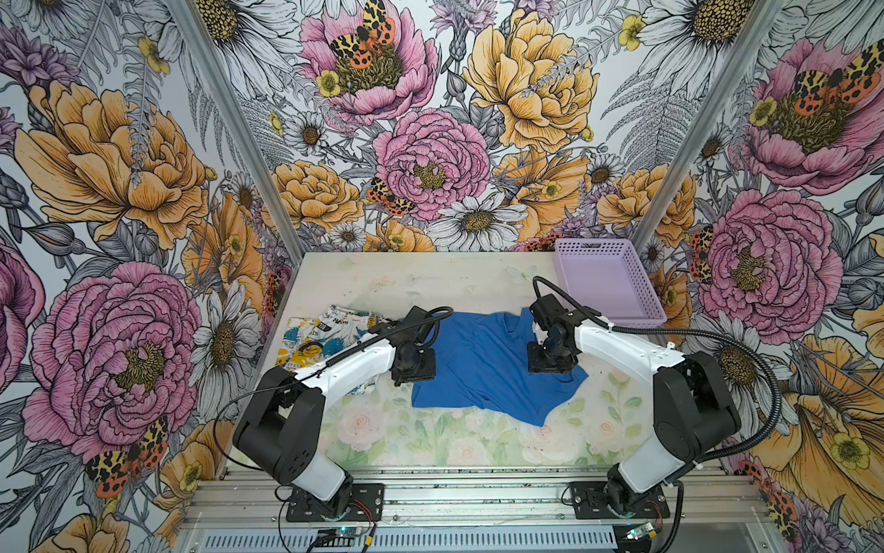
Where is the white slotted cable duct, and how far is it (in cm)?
(202, 540), 71.9 cm
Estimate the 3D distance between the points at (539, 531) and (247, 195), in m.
1.101
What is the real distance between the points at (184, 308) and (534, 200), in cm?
96.2
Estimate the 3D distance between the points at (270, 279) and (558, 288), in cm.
87.8
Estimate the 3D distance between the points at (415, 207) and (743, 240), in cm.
87.0
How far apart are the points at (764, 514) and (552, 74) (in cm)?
109.5
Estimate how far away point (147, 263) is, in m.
0.650
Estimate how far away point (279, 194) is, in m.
1.082
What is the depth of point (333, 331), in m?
1.004
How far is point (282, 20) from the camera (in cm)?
75.5
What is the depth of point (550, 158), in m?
1.006
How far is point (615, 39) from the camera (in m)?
0.788
